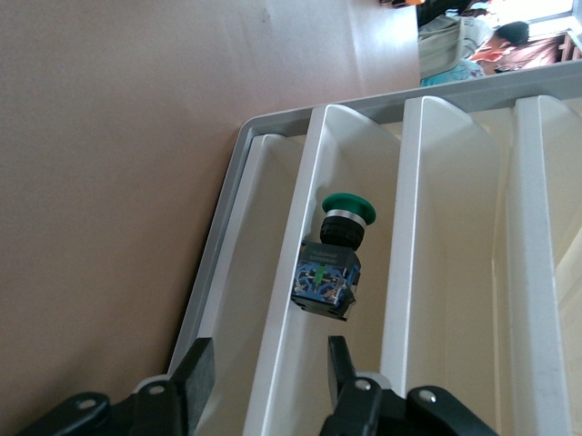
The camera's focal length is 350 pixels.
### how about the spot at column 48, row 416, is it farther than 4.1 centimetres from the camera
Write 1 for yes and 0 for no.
1

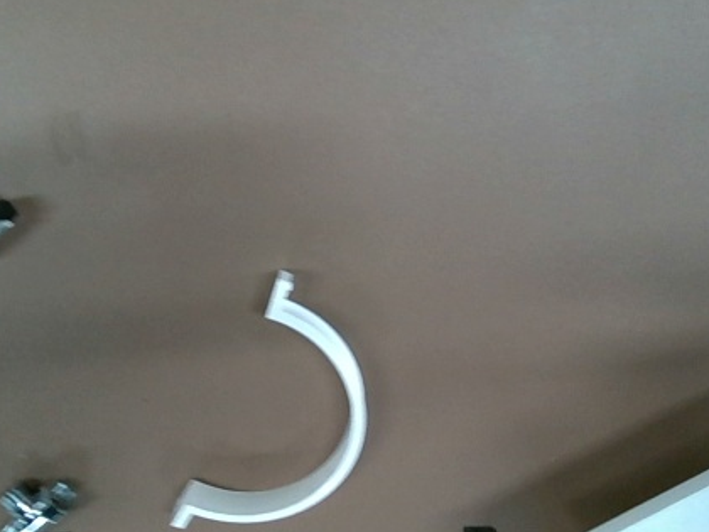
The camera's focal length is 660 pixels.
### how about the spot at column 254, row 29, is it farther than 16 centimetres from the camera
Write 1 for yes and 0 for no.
1

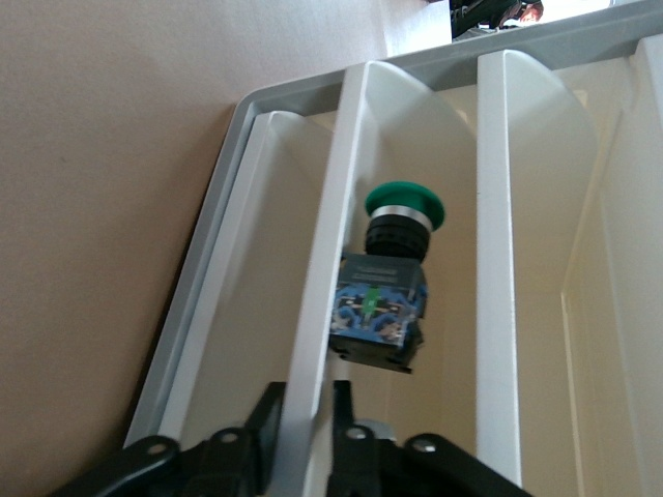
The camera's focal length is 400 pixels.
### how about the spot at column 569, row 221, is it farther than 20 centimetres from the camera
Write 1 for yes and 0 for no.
1

